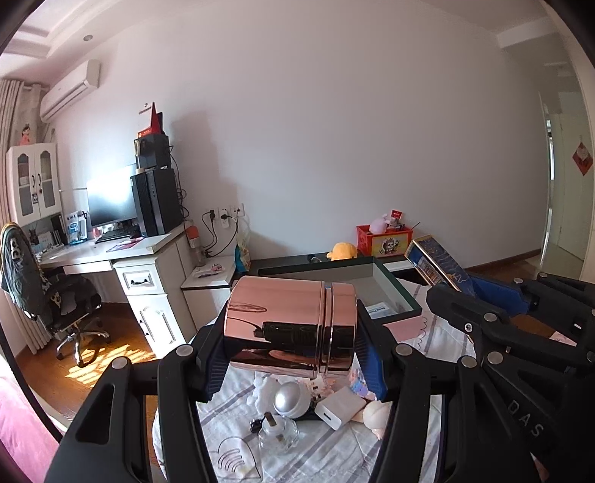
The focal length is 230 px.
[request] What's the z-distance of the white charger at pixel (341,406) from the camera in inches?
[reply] Looks like 8.6 inches.
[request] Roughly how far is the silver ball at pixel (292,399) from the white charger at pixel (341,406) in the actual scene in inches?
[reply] Roughly 2.4 inches in a straight line.
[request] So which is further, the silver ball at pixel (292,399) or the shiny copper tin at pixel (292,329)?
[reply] I think the silver ball.
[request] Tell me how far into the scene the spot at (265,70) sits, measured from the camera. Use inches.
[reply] Estimated at 48.3 inches.
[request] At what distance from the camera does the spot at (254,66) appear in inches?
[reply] Approximately 47.6 inches.
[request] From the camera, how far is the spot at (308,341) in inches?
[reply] Depth: 3.2 inches.
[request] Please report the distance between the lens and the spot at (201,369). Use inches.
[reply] Roughly 2.6 inches from the viewpoint.
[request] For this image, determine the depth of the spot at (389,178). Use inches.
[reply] It's 58.3 inches away.
